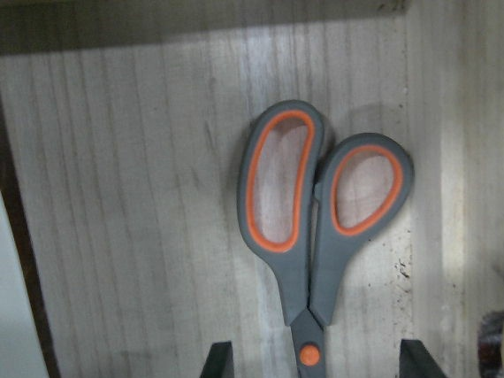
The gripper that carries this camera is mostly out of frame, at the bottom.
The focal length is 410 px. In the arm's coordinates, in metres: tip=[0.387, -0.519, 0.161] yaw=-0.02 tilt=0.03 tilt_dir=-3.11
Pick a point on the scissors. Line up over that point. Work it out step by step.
Scissors: at (310, 293)
Going straight down, the gripper lands at: (311, 321)
Offset right in the image ≈ 0.000 m
Offset up in the image ≈ 0.014 m
Image right, in the arm's axes = (cos(yaw), sin(yaw)) = (cos(-0.02), sin(-0.02)) = (1.000, -0.020)
Image up, in the arm's axes = (-sin(yaw), cos(yaw)) = (0.020, 1.000)
Move = offset right × image right + offset up × image up = 0.000 × (1.000, -0.020) + 0.014 × (0.020, 1.000) = (0.000, 0.014) m
Goal = tip + move = (0.387, -0.519) + (0.000, 0.014) = (0.387, -0.505) m
Length of the move = √(0.000² + 0.014²) = 0.014 m
Lined up to begin with (within 0.02 m)? 0.014 < 0.02, so yes
